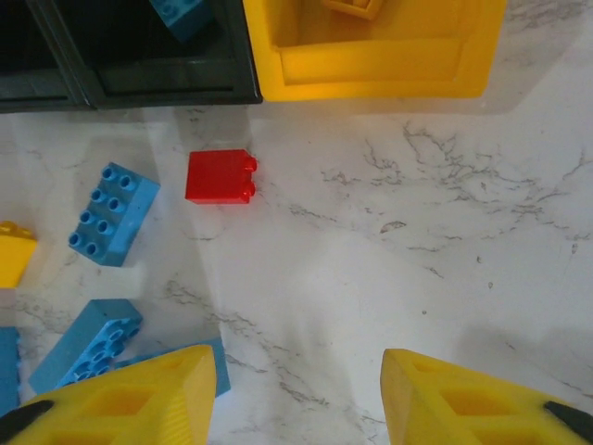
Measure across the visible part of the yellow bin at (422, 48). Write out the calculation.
Physical size ≈ 12.0 cm
Edges: (253, 50), (495, 50)
Size in pixels = 495 - 253 = 242 px
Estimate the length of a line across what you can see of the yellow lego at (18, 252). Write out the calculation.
Physical size ≈ 4.3 cm
Edges: (18, 226), (18, 284)
Size in pixels = 284 - 226 = 58 px
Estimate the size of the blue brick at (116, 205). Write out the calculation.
Physical size ≈ 6.1 cm
Edges: (91, 259), (133, 172)
Size in pixels = √((133 - 91)² + (259 - 172)²) = 97 px
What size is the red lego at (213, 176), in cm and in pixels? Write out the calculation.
Physical size ≈ 4.1 cm
Edges: (187, 176), (251, 176)
Size in pixels = 251 - 187 = 64 px
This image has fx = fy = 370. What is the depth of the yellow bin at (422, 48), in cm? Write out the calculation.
Distance from the camera = focal length × physical size / size in pixels = 370 × 12.0 / 242 = 18.3 cm
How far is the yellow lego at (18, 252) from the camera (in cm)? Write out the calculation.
Distance from the camera = focal length × physical size / size in pixels = 370 × 4.3 / 58 = 27.4 cm
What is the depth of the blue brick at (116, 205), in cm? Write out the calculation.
Distance from the camera = focal length × physical size / size in pixels = 370 × 6.1 / 97 = 23.3 cm
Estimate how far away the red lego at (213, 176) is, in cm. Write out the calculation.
Distance from the camera = focal length × physical size / size in pixels = 370 × 4.1 / 64 = 23.7 cm
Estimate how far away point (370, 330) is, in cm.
20.3
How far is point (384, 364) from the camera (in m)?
0.091
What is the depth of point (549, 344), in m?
0.181
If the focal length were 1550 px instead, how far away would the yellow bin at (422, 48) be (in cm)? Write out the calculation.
Distance from the camera = focal length × physical size / size in pixels = 1550 × 12.0 / 242 = 76.9 cm
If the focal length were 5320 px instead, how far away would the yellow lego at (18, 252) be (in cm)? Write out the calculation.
Distance from the camera = focal length × physical size / size in pixels = 5320 × 4.3 / 58 = 394.4 cm
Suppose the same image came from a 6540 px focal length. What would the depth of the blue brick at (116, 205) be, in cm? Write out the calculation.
Distance from the camera = focal length × physical size / size in pixels = 6540 × 6.1 / 97 = 411.3 cm
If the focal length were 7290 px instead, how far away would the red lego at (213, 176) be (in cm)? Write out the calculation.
Distance from the camera = focal length × physical size / size in pixels = 7290 × 4.1 / 64 = 467.0 cm
